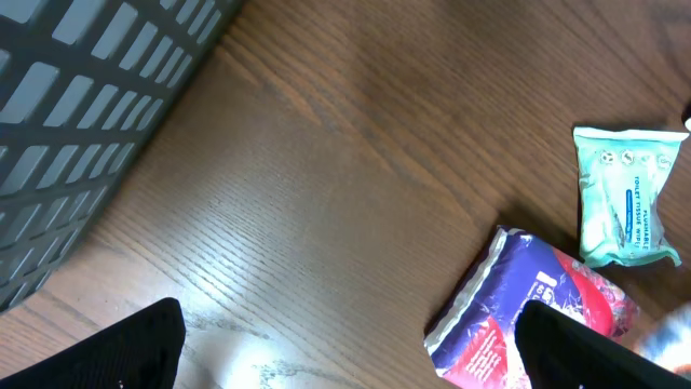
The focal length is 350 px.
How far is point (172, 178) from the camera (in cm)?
29.2
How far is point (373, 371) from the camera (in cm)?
32.3
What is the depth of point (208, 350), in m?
0.31
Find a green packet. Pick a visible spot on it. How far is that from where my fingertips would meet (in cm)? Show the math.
Where the fingertips would meet: at (343, 319), depth ≈ 9.5 cm
Green packet: at (627, 158), depth ≈ 30.2 cm
Forward = object depth - fingertip depth = 30.2 - 9.5 = 20.7 cm
Right of the fingertips ≈ 24.5 cm
Down from the fingertips ≈ -6.6 cm
Distance = √(forward² + right² + down²) = √(20.7² + 24.5² + (-6.6)²) = 32.7 cm
